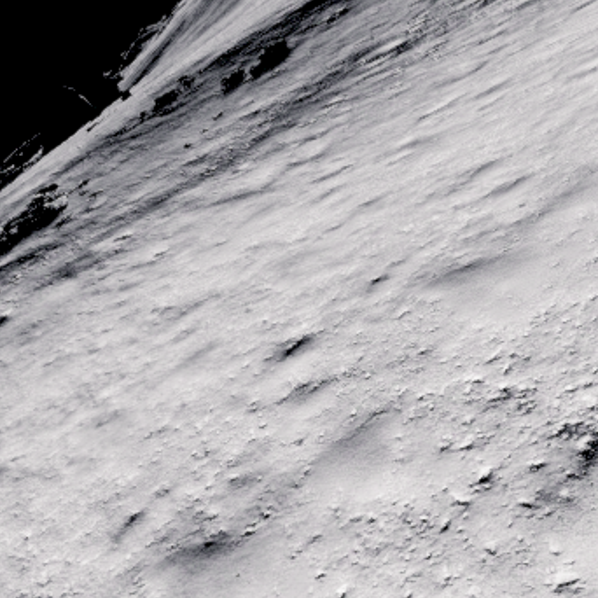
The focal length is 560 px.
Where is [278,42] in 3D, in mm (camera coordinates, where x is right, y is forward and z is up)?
(-1191, 30437, 14662)

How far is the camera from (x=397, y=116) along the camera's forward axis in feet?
47.9

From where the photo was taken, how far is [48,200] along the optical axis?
27451mm

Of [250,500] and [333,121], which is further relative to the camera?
[333,121]

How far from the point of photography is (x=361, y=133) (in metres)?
15.1

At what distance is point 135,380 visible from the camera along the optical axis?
9.56 meters

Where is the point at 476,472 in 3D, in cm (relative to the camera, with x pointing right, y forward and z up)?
(132, 445, -128)

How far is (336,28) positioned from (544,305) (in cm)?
2662

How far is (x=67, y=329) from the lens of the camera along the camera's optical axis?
45.6ft

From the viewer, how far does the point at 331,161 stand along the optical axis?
14.4 m

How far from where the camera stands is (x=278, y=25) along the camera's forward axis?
115 ft

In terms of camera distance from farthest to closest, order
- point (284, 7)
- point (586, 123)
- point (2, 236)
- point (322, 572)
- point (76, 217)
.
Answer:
1. point (284, 7)
2. point (2, 236)
3. point (76, 217)
4. point (586, 123)
5. point (322, 572)

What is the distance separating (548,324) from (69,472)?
6.61 m

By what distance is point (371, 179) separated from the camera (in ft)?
38.3

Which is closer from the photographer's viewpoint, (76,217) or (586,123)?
(586,123)

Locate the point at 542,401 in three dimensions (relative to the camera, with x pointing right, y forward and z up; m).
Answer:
(1.91, 4.64, -0.78)

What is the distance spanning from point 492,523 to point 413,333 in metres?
2.64

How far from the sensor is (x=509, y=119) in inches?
400

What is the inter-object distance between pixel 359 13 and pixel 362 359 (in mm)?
26550

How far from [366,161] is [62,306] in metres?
9.37

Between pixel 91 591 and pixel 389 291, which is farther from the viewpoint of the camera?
pixel 389 291

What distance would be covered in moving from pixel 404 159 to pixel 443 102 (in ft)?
10.0

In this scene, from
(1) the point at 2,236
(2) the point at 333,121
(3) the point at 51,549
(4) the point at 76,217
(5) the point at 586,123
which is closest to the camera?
(3) the point at 51,549
